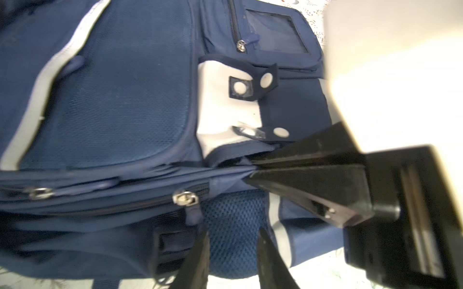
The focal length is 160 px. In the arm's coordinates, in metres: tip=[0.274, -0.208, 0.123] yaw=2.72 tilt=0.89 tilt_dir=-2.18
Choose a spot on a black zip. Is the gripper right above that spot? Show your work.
Black zip: at (201, 189)
Where the gripper would land: (218, 232)
Offset right in the image ≈ -0.017 m
Offset up in the image ≈ 0.026 m
Image right, in the arm's axes = (cos(yaw), sin(yaw)) = (cos(2.72), sin(2.72)) = (-0.912, 0.409)
Image up, in the arm's axes = (-sin(yaw), cos(yaw)) = (-0.409, -0.912)
Move = offset right × image right + offset up × image up = -0.017 × (-0.912, 0.409) + 0.026 × (-0.409, -0.912) = (0.005, -0.031) m
New position = tip + move = (0.274, -0.208) + (0.005, -0.031) = (0.279, -0.239) m
Distance to move = √(0.005² + (-0.031)²) = 0.031 m
Lined up (within 0.02 m)? 0.031 ≥ 0.02, so no
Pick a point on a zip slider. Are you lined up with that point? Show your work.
Zip slider: at (253, 37)
Where the gripper would land: (218, 232)
Offset right in the image ≈ 0.038 m
Offset up in the image ≈ 0.209 m
Image right, in the arm's axes = (cos(yaw), sin(yaw)) = (cos(2.72), sin(2.72)) = (-0.912, 0.409)
Image up, in the arm's axes = (-sin(yaw), cos(yaw)) = (-0.409, -0.912)
Move = offset right × image right + offset up × image up = 0.038 × (-0.912, 0.409) + 0.209 × (-0.409, -0.912) = (-0.120, -0.175) m
New position = tip + move = (0.274, -0.208) + (-0.120, -0.175) = (0.154, -0.383) m
Distance to move = √((-0.120)² + (-0.175)²) = 0.212 m
Lined up (within 0.02 m)? 0.212 ≥ 0.02, so no
